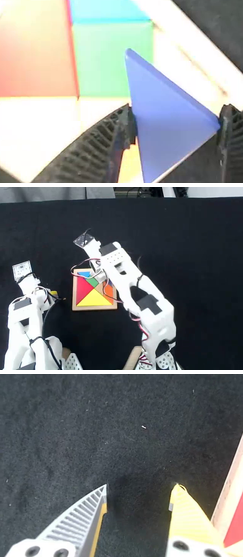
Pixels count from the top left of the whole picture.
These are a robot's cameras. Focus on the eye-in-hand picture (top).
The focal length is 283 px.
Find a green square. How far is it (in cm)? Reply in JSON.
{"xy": [107, 55], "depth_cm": 13.9}
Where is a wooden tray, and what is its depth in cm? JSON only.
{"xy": [235, 90], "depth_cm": 14.3}
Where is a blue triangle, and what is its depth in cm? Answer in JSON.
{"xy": [164, 109], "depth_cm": 12.0}
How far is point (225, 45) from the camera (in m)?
0.140
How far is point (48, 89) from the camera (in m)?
0.143
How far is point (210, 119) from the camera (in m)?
0.119
